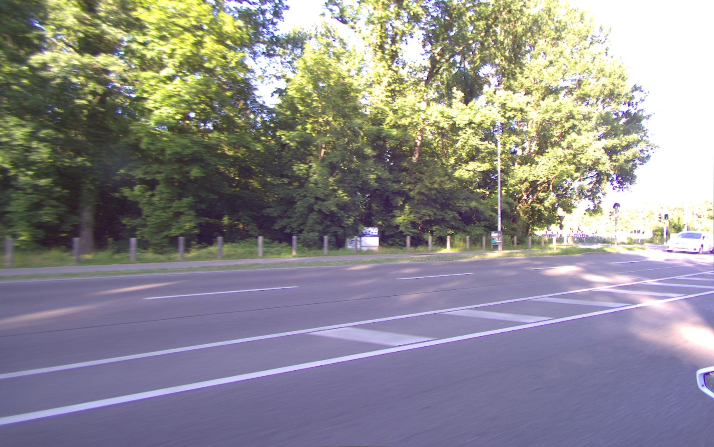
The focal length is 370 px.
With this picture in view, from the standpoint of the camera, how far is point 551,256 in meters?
16.9

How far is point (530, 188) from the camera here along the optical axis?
99.1ft

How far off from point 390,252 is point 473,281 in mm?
7736

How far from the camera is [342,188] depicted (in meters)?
20.3

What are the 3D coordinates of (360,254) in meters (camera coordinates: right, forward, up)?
(0.05, 15.71, -1.18)

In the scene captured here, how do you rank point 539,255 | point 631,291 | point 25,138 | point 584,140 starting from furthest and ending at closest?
point 584,140
point 539,255
point 25,138
point 631,291

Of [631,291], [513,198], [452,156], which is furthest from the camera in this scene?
[513,198]

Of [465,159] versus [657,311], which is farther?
[465,159]

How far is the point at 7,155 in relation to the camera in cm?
1332

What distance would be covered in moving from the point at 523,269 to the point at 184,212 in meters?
14.2

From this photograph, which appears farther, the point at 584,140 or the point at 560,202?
the point at 560,202

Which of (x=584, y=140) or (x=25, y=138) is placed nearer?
(x=25, y=138)

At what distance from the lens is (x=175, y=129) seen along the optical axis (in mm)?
17007

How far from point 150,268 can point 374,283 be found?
253 inches

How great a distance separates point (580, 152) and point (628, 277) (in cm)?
1495

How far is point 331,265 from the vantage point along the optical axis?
38.1 ft

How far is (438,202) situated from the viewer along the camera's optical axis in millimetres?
25823

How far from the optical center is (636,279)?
1047cm

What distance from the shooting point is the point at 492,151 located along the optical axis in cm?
2701

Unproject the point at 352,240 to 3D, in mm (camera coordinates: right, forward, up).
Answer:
(-398, 21163, -785)

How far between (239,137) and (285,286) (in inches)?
420

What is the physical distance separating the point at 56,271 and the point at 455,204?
2091cm

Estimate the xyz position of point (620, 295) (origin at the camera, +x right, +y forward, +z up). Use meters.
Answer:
(5.66, 7.96, -1.44)
